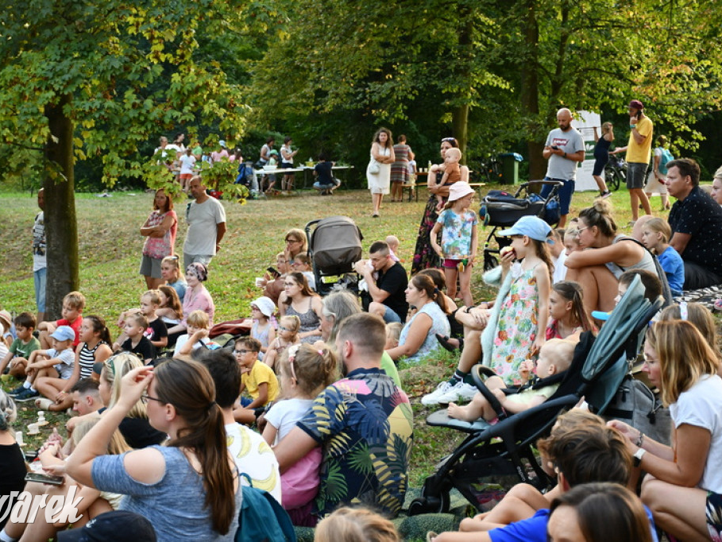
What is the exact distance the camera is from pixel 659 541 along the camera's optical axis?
4.30m

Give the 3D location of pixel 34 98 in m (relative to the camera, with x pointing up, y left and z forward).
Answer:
(1.90, 3.59, 9.61)

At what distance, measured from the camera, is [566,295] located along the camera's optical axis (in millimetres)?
5769

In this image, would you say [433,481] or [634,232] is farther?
[634,232]

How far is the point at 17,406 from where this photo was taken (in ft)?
30.3

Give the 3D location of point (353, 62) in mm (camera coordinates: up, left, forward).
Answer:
(4593, 175, 19250)

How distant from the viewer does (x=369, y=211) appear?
19797 millimetres

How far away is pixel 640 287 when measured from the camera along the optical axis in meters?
4.68

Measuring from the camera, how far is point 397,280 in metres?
9.25

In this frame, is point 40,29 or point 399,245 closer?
point 40,29

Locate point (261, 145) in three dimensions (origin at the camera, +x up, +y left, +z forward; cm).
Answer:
(497, 392, 3450)

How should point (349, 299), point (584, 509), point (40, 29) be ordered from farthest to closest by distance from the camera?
1. point (40, 29)
2. point (349, 299)
3. point (584, 509)

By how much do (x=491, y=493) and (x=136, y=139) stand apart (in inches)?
274

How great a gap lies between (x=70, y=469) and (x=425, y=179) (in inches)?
978

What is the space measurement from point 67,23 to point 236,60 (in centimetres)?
2265

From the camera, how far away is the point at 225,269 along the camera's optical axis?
15118 millimetres

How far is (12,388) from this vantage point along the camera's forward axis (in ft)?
32.2

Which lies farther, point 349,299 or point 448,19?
point 448,19

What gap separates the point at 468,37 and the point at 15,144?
1242 cm

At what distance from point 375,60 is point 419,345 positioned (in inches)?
519

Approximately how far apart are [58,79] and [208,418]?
6.96 meters

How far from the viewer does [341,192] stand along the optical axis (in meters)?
27.0

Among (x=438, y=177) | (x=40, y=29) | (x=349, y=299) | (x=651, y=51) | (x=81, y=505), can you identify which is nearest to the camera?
(x=81, y=505)
